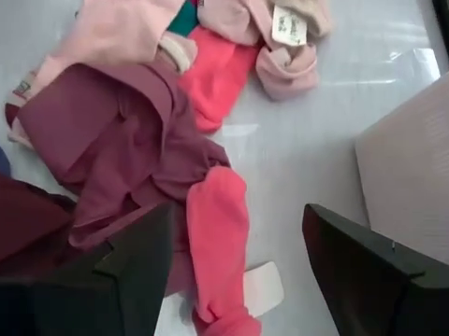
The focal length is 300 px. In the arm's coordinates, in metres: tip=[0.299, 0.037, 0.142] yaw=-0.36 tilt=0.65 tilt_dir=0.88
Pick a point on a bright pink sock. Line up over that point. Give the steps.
Bright pink sock: at (219, 233)
Going straight down, the gripper lands at: (197, 229)
Error right in the picture ≈ 0.016 m
Error up in the picture ≈ -0.003 m
Picture right, in the arm's axes = (cos(yaw), sin(yaw)) = (cos(-0.36), sin(-0.36)) = (0.936, -0.352)
Picture up, in the arm's axes = (-sin(yaw), cos(yaw)) = (0.352, 0.936)
Move = error right * picture right + error up * picture up = 0.016 * (0.936, -0.352) + (-0.003) * (0.352, 0.936) = (0.014, -0.008) m
New position = tip + move = (0.299, 0.037) + (0.014, -0.008) = (0.313, 0.029) m
Distance to move = sqrt(0.014^2 + (-0.008)^2) = 0.016 m
Already lined up (within 0.02 m)? 0.016 < 0.02, so yes
